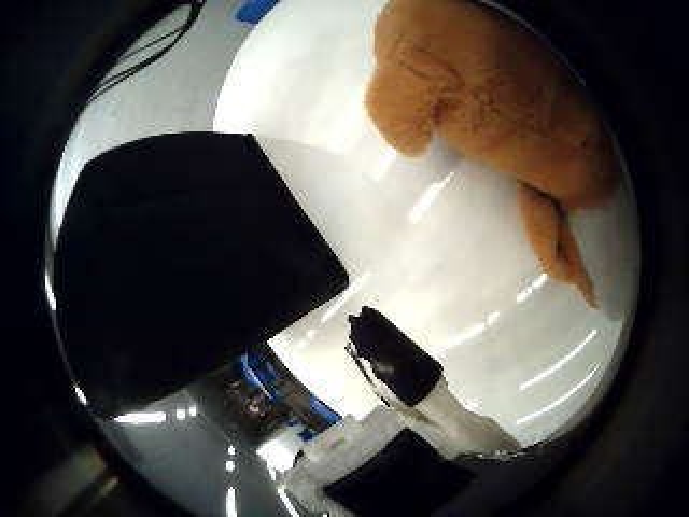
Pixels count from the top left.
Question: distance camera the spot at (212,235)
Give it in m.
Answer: Looks like 0.092 m.

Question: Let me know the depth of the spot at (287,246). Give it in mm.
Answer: About 125 mm from the camera.

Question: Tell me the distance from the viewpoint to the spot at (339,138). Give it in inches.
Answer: Somewhere near 4.6 in.

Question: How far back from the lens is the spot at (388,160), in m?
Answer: Somewhere near 0.099 m.

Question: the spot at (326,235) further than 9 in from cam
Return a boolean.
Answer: false

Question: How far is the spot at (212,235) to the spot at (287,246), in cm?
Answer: ~5.7 cm

